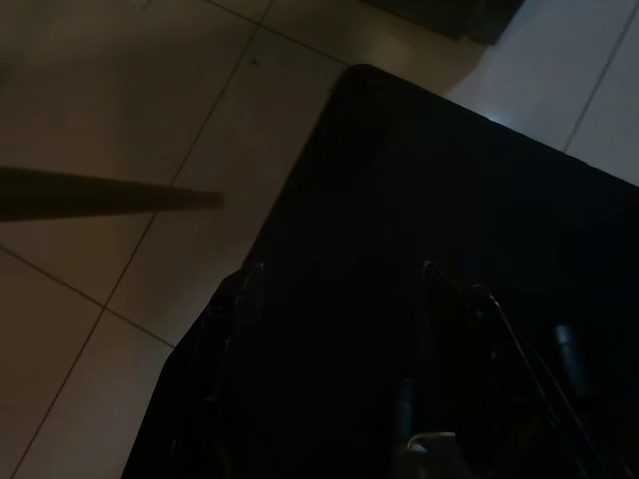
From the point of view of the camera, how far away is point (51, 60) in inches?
31.79

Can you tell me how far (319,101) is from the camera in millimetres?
731

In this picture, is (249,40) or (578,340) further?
(249,40)

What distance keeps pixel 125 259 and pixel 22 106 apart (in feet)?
1.30

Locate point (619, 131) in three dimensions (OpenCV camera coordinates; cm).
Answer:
(51.2, -18.6, 67.3)

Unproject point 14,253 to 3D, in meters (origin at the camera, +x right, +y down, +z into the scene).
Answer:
(-0.589, 0.026, 0.763)

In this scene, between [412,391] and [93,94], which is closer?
[412,391]

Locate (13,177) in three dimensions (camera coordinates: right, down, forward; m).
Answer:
(-0.255, -0.053, 0.329)

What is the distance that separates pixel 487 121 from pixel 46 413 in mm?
950

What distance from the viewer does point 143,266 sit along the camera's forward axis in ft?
2.42

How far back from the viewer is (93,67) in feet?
2.63

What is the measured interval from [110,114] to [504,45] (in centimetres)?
75.4

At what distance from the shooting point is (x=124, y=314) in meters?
0.73

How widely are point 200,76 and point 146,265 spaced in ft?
1.25

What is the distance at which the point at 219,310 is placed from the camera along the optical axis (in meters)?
0.08

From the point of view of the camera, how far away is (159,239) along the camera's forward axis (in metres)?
0.74

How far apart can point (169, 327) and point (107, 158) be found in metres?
0.35

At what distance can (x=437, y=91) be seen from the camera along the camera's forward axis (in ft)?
2.31

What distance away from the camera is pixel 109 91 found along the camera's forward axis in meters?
0.79

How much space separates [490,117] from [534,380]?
2.347ft
